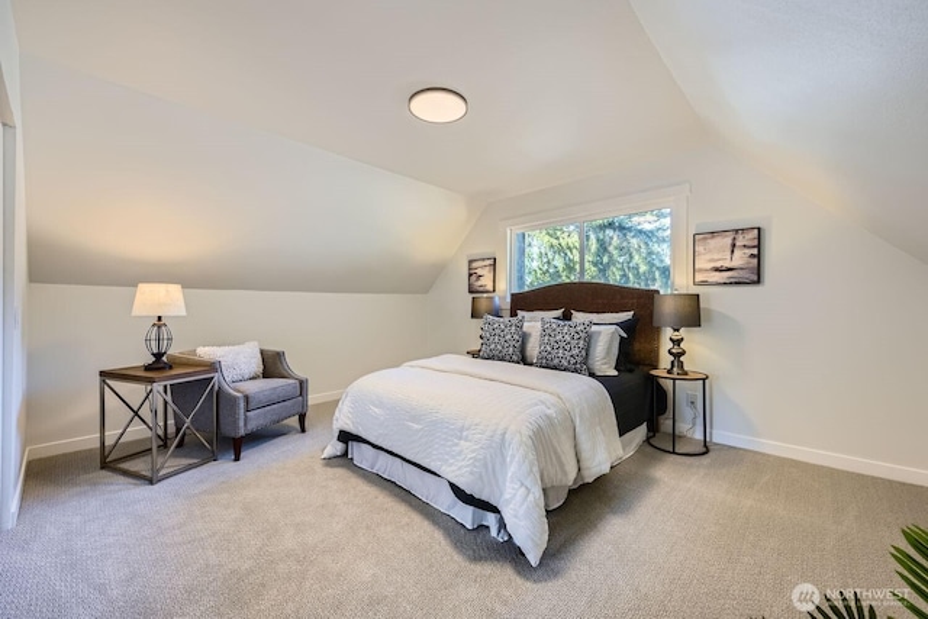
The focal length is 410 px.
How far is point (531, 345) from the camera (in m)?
3.484
